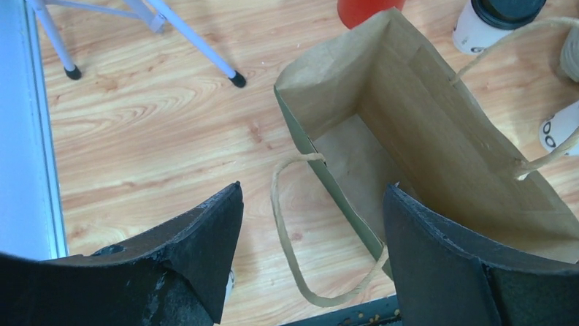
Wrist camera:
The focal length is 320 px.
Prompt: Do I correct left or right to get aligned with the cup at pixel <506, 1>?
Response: right

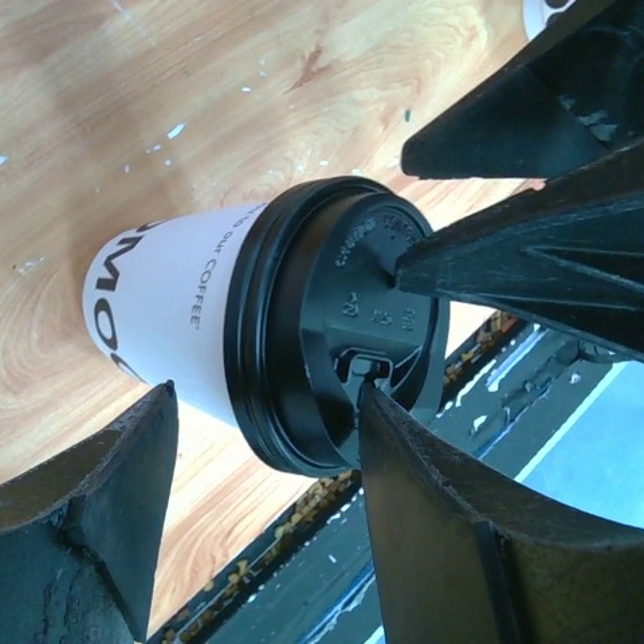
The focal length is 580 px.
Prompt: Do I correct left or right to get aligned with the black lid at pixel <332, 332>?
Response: right

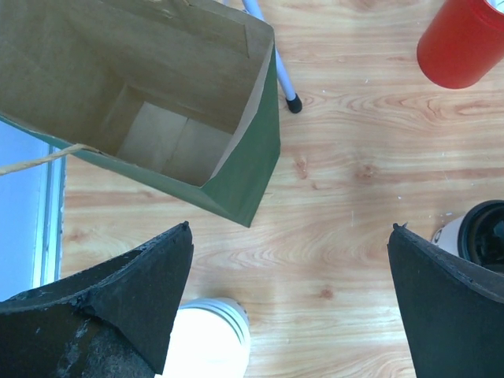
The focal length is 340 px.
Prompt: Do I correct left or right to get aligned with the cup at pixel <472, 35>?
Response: right

